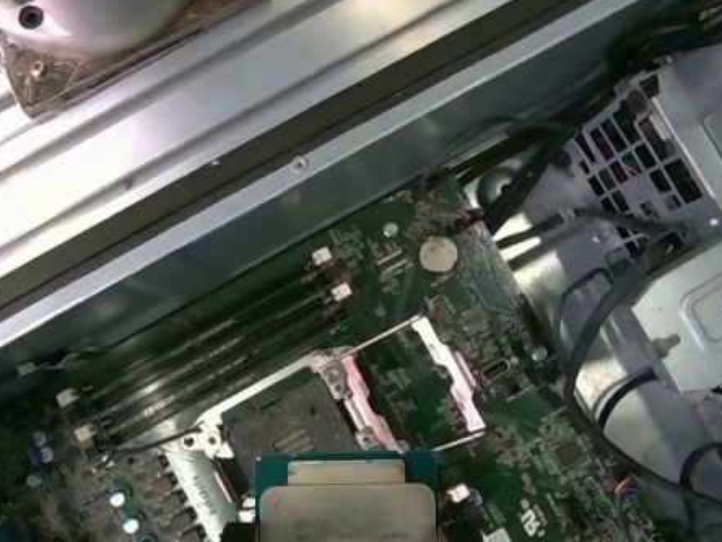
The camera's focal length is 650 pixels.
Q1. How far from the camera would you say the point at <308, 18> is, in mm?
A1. 381 mm

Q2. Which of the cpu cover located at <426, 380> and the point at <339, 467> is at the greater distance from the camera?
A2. the cpu cover located at <426, 380>

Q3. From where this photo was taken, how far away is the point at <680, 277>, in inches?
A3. 10.5 in

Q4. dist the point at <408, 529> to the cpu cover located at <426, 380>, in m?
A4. 0.185 m

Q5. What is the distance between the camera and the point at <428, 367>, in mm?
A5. 338 mm

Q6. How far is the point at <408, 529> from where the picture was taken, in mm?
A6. 153 mm

